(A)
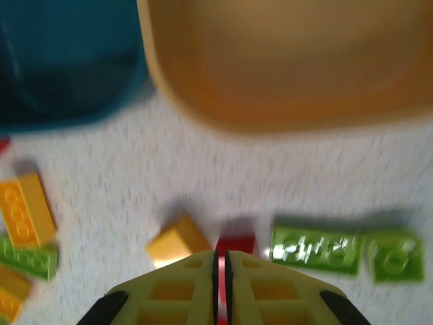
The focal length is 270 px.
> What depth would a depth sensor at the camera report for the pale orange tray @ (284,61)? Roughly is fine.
0.18 meters or so.
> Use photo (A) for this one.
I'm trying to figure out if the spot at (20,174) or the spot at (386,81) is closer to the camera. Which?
It looks like the spot at (386,81) is nearer.
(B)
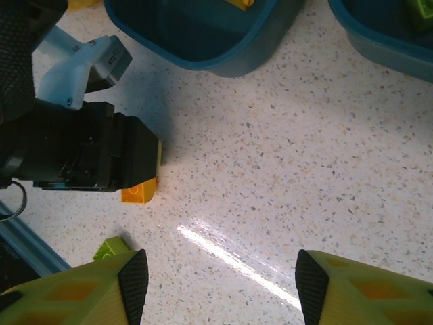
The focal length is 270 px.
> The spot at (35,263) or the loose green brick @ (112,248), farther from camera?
That's the spot at (35,263).
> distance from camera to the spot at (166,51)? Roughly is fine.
I'd say 0.20 meters.
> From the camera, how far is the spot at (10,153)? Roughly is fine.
0.15 meters or so.
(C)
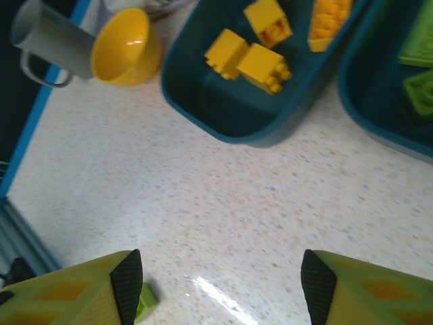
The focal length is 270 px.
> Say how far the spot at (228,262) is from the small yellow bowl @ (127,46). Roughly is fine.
Roughly 0.35 meters in a straight line.
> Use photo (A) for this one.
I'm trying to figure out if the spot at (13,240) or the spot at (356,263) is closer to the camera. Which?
The spot at (356,263) is nearer the lens.
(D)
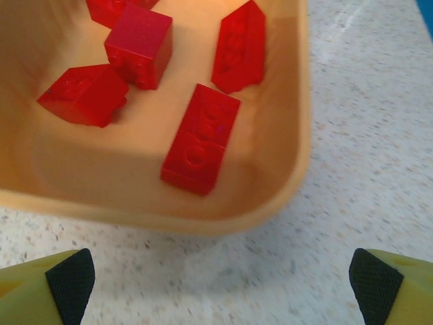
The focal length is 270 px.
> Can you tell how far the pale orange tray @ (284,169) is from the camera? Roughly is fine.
That's 0.13 meters.
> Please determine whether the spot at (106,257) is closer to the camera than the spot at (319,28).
Yes.
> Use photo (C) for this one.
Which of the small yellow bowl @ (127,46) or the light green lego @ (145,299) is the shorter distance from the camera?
Closer: the light green lego
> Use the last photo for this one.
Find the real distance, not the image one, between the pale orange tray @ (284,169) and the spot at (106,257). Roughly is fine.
Around 0.11 meters, point to point.
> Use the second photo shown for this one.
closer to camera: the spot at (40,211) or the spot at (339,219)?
The spot at (339,219) is closer to the camera.
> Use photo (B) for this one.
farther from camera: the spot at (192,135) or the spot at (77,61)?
Probably the spot at (192,135).
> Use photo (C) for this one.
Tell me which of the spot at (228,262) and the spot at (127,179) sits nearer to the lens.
The spot at (228,262) is closest.
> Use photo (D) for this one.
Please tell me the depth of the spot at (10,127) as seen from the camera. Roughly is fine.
Maybe 0.15 meters.
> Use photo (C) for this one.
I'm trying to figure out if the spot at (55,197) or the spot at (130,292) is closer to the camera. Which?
I'd say the spot at (130,292).
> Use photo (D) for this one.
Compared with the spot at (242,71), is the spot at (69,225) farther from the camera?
No.
